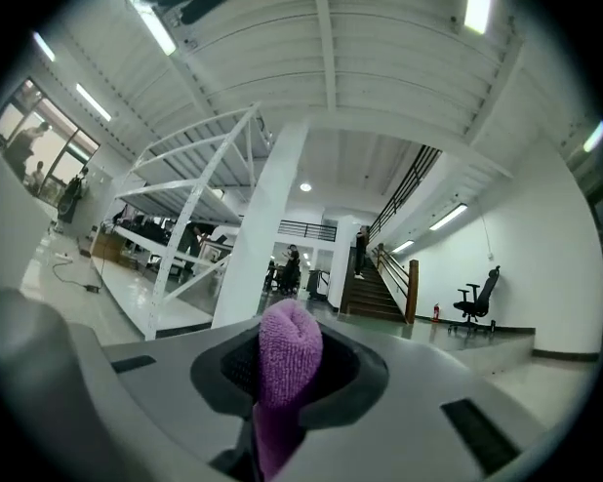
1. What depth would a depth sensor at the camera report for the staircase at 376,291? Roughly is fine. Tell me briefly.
3.2 meters, roughly.
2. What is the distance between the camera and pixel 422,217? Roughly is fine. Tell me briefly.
The camera is 3.0 meters from pixel 422,217.
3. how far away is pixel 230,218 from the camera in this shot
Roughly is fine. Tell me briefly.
I'd say 1.1 meters.
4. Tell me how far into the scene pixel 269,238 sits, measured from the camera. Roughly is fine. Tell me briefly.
Looks like 1.1 meters.
